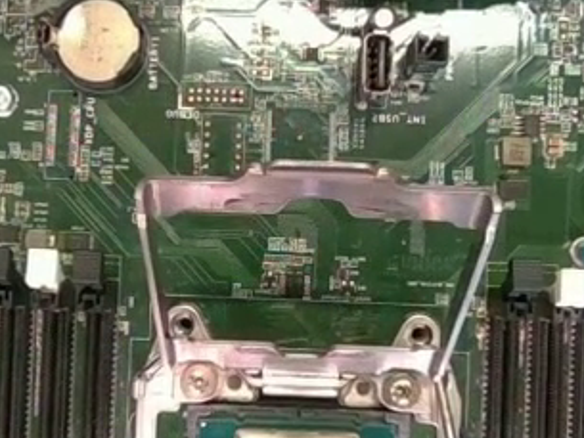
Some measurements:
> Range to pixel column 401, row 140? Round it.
The camera is 7 inches from pixel column 401, row 140.
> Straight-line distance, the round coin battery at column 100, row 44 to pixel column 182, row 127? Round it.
approx 1 inch
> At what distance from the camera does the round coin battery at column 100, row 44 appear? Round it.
It's about 7 inches away.
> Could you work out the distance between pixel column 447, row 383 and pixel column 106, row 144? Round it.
About 4 inches, straight-line.
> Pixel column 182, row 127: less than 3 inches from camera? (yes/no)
no
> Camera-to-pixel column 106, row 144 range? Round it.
It's about 7 inches away.
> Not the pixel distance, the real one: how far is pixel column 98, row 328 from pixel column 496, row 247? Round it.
4 inches or so.
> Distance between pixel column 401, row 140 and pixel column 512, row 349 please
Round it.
Somewhere around 2 inches.
